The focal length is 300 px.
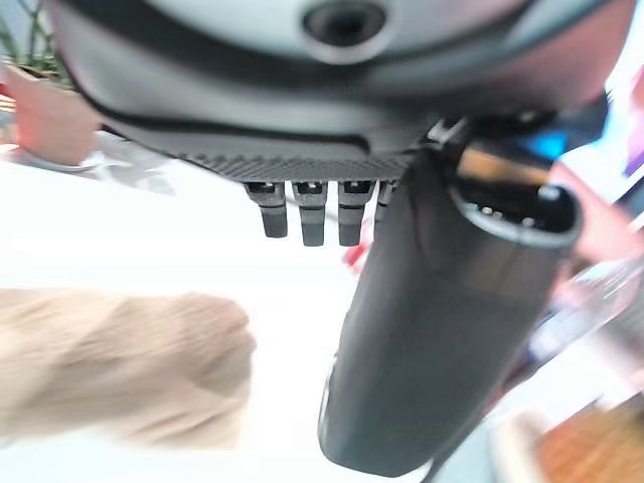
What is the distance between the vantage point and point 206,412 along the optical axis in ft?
0.371

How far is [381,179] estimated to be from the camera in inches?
3.33

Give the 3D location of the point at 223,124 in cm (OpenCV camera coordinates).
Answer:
(-2.1, -2.4, 5.6)

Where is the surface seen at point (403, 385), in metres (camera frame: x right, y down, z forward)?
(0.016, 0.030, 0.071)

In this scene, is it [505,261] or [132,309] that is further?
[132,309]

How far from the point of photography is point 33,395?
3.57 inches

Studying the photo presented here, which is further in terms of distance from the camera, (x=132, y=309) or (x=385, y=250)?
(x=132, y=309)

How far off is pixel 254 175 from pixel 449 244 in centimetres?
5.6

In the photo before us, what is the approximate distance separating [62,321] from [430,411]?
115mm

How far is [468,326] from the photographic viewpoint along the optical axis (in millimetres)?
57

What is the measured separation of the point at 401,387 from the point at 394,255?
0.033 m

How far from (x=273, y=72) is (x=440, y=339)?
0.181 ft

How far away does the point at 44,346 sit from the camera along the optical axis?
0.094 meters

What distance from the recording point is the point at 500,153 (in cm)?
5.3

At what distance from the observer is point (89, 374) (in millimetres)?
99

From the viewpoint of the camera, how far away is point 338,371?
0.281ft
